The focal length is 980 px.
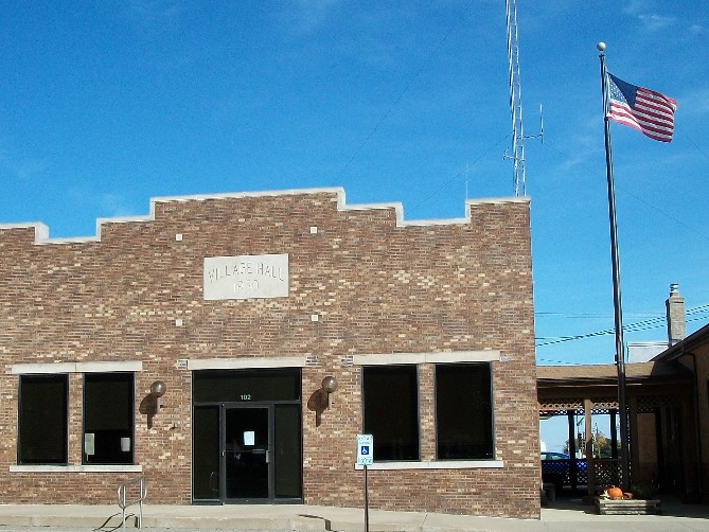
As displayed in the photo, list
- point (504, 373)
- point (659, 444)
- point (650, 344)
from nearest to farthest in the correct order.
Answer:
point (504, 373), point (659, 444), point (650, 344)

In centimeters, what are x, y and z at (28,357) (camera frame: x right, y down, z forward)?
(-741, 208, 2224)

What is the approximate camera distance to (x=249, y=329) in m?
21.5

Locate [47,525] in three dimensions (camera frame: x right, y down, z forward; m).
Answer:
(-5.95, 5.02, 18.93)

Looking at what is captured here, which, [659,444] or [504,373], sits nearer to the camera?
[504,373]

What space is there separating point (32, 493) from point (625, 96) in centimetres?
1638

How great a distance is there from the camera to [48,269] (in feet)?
73.5

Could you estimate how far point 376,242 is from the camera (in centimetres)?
2134

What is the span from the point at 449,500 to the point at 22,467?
9547 mm

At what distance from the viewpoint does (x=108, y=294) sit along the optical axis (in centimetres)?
2206

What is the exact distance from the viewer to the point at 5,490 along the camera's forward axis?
22.0m

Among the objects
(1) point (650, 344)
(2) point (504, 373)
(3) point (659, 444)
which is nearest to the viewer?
(2) point (504, 373)

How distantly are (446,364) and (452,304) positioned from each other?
1.27 m

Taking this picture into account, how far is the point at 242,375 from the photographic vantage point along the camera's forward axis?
2152 cm

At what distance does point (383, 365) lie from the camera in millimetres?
21003

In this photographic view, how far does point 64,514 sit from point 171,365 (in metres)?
3.90

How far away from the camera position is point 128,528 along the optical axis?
1831 cm

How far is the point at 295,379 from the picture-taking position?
2135cm

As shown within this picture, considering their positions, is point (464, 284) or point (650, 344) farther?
point (650, 344)

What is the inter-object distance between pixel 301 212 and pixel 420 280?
3.04 m

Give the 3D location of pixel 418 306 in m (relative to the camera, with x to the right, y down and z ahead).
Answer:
(1.36, 0.88, 21.04)

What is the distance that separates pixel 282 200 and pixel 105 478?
726 centimetres
